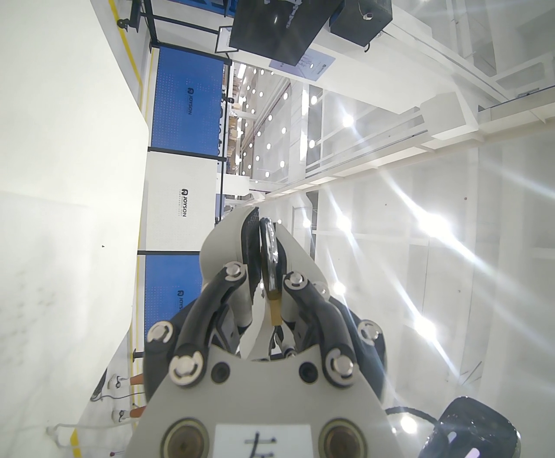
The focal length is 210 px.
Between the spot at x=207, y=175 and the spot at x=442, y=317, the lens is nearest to the spot at x=207, y=175.
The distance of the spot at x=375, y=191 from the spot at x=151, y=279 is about 4.64 metres.
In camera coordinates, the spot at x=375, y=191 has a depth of 4.57 metres.
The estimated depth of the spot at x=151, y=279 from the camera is 2.93 metres.
